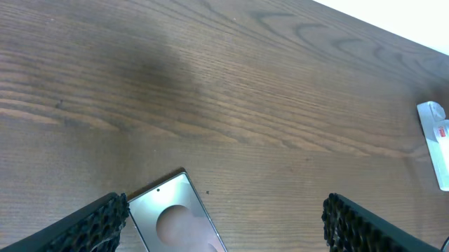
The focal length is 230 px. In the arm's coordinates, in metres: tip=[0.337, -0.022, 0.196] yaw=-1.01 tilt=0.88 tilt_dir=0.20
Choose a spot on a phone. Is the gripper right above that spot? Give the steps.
Phone: at (175, 227)
Spot straight below the gripper: (159, 207)
Gap right in the image ≈ 0.020 m
Gap up in the image ≈ -0.022 m
Image right, in the arm's axes = (cos(yaw), sin(yaw)) = (cos(-1.01), sin(-1.01)) = (0.532, -0.847)
Image up, in the arm's axes = (-sin(yaw), cos(yaw)) = (0.847, 0.532)
Move = gap right · image right + gap up · image up = 0.020 · (0.532, -0.847) + (-0.022) · (0.847, 0.532) = (-0.008, -0.029) m
Goal = tip + move = (0.337, -0.022) + (-0.008, -0.029) = (0.329, -0.051) m
Length of the move = √((-0.008)² + (-0.029)²) = 0.030 m
Lined up (within 0.02 m)? 0.030 ≥ 0.02, so no
